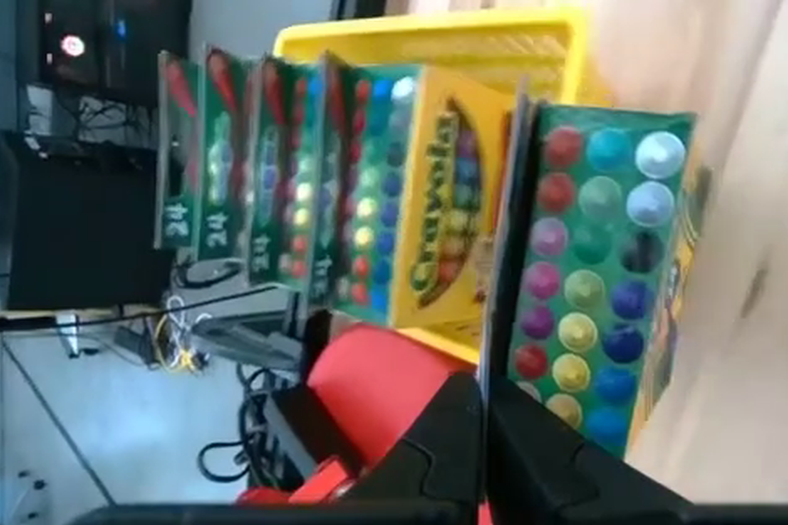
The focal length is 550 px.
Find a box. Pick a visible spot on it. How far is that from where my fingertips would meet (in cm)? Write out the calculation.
Where the fingertips would meet: pixel (480, 402), depth ≈ 11.0 cm
Box: pixel (428, 114), depth ≈ 14.4 cm
Forward = object depth - fingertip depth = 14.4 - 11.0 = 3.4 cm
Right of the fingertips ≈ -1.1 cm
Down from the fingertips ≈ -7.0 cm
Straight-line distance = √(forward² + right² + down²) = √(3.4² + (-1.1)² + (-7.0)²) = 7.9 cm
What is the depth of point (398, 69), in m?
0.145
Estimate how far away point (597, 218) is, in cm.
10.2
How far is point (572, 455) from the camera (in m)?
0.070
